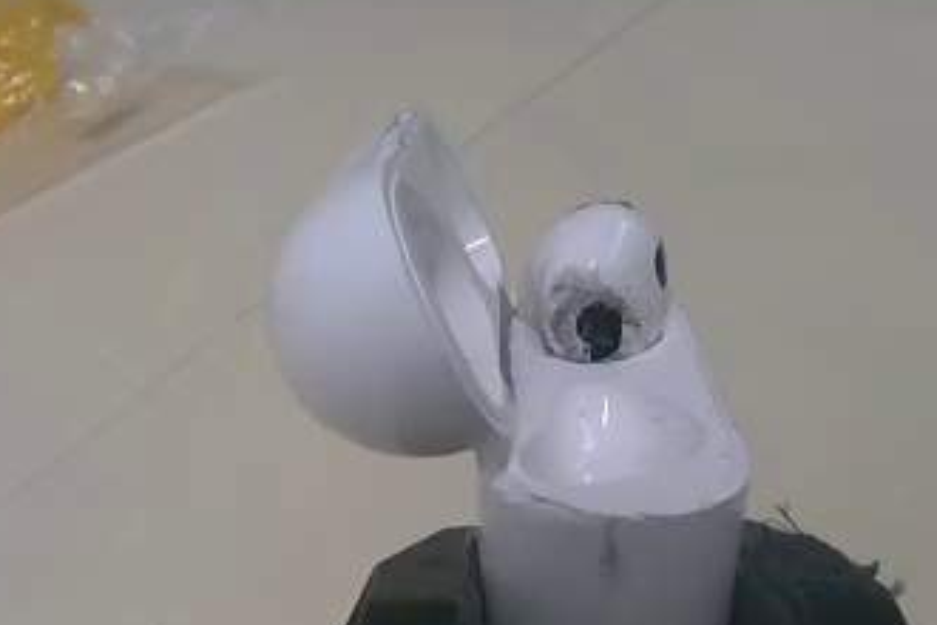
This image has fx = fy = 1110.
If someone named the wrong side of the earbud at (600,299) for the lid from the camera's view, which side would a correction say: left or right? Left.
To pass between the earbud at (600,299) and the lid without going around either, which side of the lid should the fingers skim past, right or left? Right.
